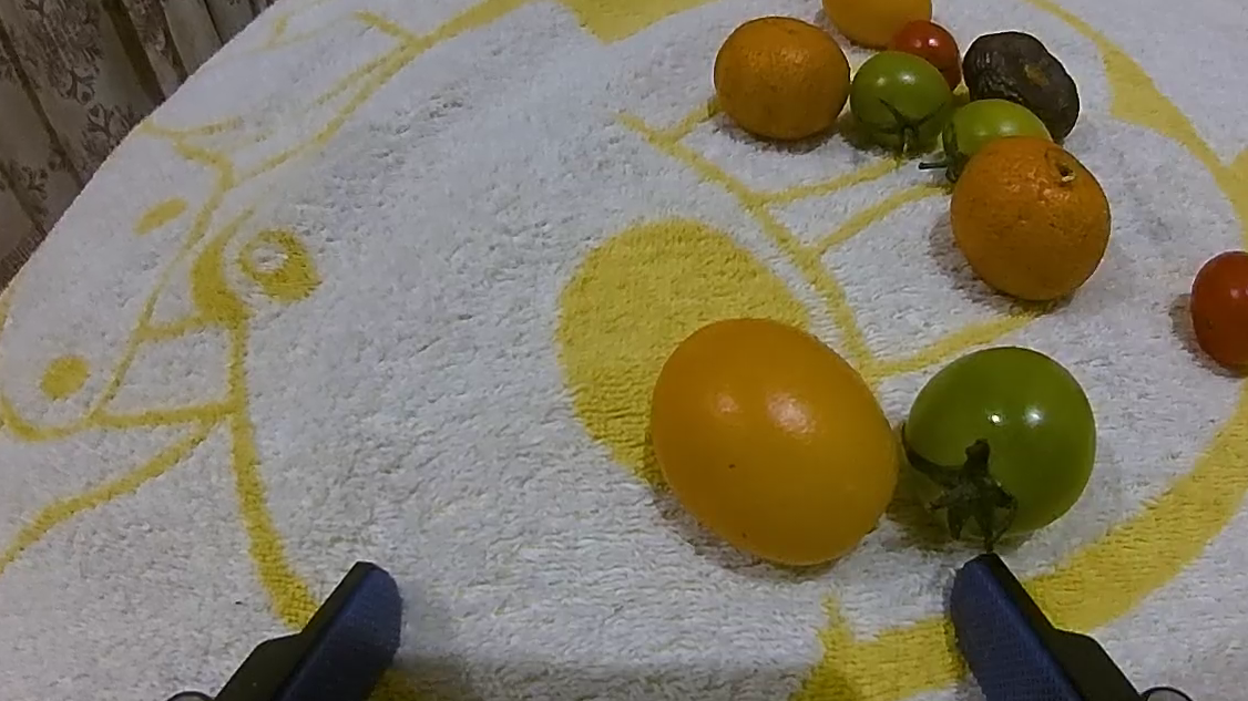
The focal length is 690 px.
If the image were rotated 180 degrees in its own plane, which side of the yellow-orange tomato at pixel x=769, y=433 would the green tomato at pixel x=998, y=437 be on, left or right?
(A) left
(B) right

A

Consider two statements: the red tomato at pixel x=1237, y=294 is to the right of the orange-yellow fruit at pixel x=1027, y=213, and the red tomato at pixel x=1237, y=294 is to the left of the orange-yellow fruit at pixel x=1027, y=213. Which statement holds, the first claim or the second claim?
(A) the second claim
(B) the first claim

B

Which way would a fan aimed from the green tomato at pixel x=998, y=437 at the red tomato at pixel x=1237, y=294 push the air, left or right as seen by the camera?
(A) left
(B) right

B

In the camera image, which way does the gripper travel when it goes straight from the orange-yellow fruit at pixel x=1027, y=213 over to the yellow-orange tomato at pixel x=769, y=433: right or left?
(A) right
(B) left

B

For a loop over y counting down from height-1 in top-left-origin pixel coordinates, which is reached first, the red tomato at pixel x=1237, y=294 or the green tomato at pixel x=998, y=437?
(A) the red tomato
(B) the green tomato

B

